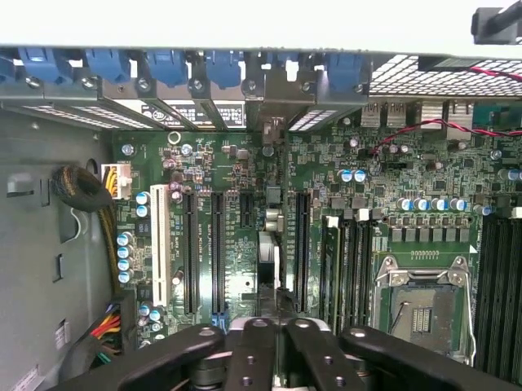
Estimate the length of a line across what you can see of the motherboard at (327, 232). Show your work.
Real size ≈ 27.4 cm
Edge pixels: (118, 221), (481, 241)
Size in pixels = sqrt((481 - 118)^2 + (241 - 221)^2) = 364 px
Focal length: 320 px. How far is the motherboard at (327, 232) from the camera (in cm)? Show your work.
Distance = focal length * real size / size in pixels = 320 * 27.4 / 364 = 24.1 cm
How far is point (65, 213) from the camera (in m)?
0.18
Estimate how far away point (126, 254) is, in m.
0.23
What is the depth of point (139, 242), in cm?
23.3
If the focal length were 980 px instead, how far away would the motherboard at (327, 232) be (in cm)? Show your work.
Distance = focal length * real size / size in pixels = 980 * 27.4 / 364 = 73.8 cm
